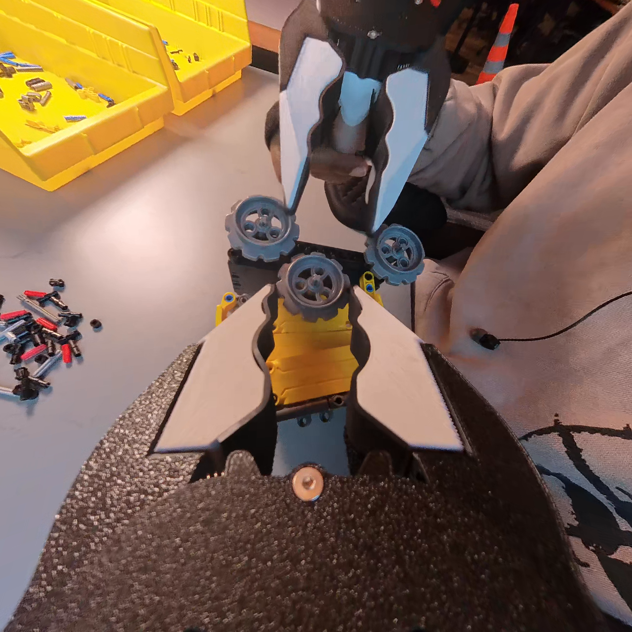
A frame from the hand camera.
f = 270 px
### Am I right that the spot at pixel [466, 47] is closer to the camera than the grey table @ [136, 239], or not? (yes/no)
No.

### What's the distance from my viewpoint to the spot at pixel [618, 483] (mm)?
About 140 mm.

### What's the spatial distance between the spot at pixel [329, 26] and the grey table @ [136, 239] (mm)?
About 258 mm.

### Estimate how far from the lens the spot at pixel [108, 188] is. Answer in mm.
About 315 mm.

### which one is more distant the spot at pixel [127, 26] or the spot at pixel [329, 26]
The spot at pixel [127, 26].

